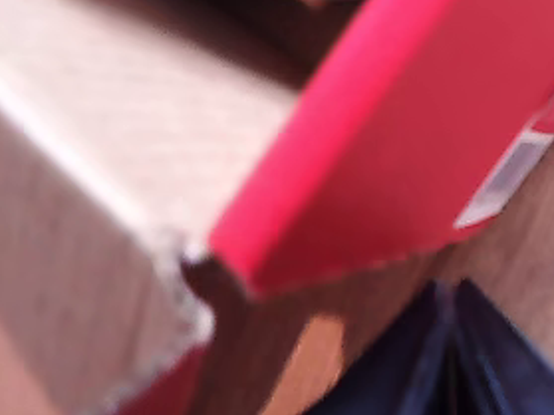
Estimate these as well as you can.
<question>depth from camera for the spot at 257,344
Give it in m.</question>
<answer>0.211</answer>
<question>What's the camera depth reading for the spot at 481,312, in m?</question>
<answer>0.117</answer>
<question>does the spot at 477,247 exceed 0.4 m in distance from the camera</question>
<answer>No.</answer>
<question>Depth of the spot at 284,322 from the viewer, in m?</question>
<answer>0.208</answer>
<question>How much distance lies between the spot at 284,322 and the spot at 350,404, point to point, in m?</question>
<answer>0.112</answer>
